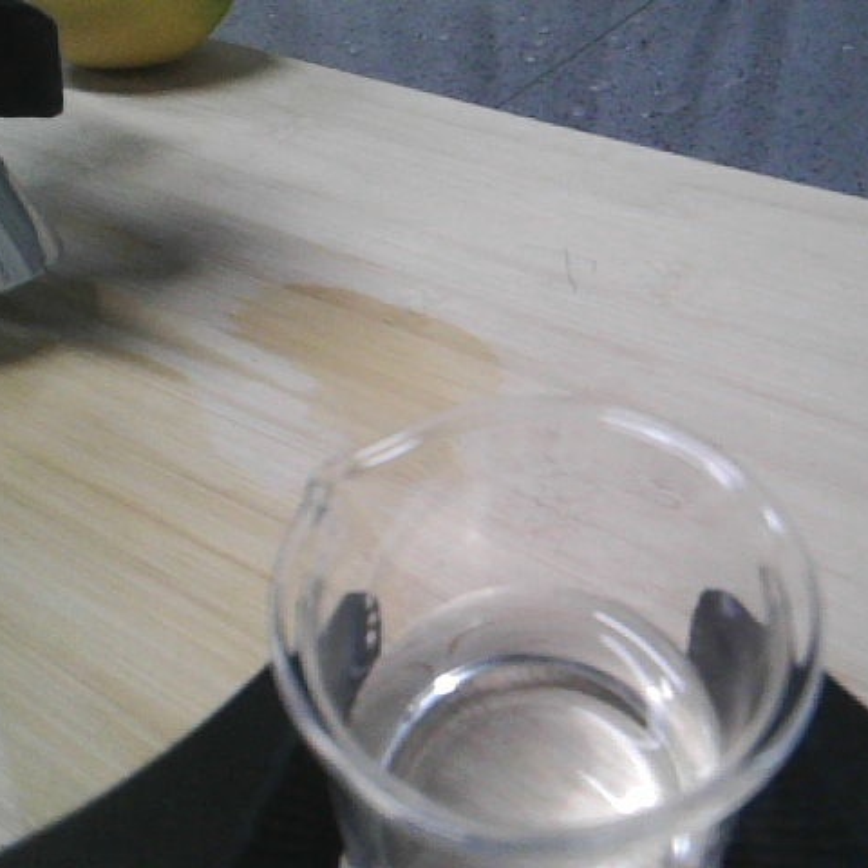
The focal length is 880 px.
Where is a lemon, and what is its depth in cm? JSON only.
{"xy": [107, 35], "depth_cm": 29.5}
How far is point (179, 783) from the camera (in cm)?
7.2
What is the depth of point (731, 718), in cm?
9.4
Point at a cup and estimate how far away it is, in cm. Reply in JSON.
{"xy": [545, 624], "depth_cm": 13.4}
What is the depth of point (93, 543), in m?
0.159
